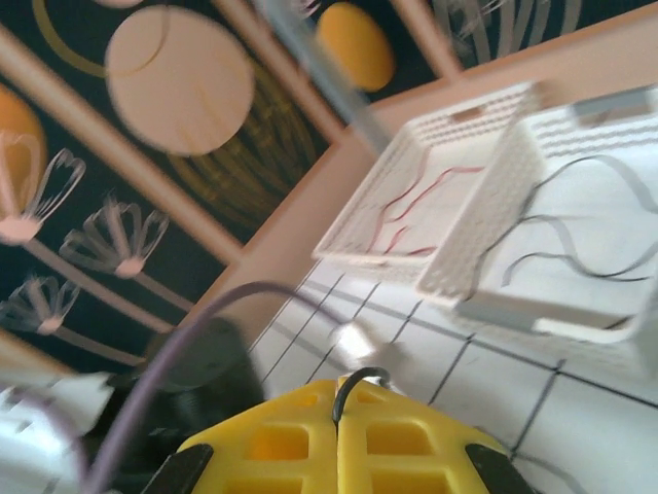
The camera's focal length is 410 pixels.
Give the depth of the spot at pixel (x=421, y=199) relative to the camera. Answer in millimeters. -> 708
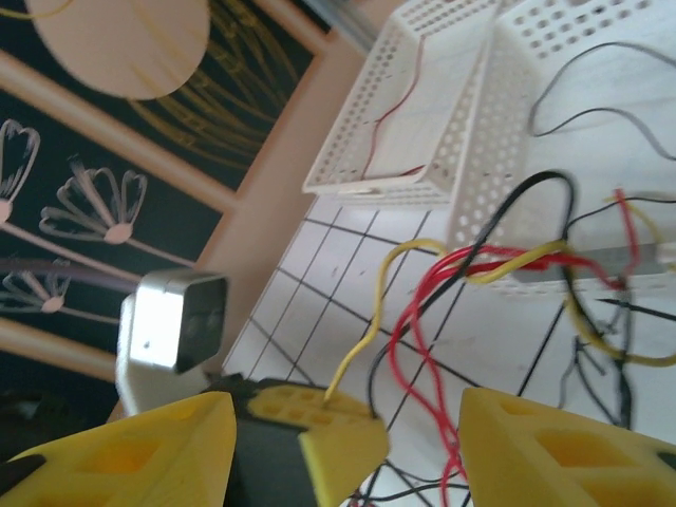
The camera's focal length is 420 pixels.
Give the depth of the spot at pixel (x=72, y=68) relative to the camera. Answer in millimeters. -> 618
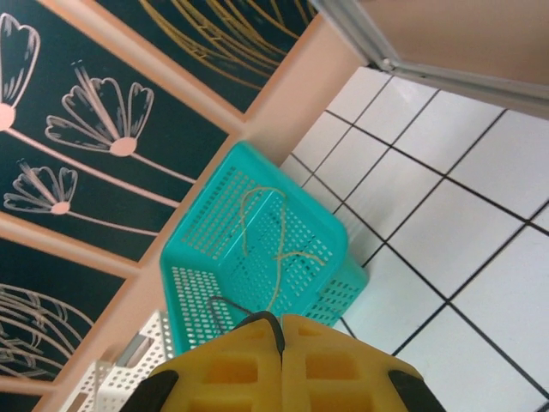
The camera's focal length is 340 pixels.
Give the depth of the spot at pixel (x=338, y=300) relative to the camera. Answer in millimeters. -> 363
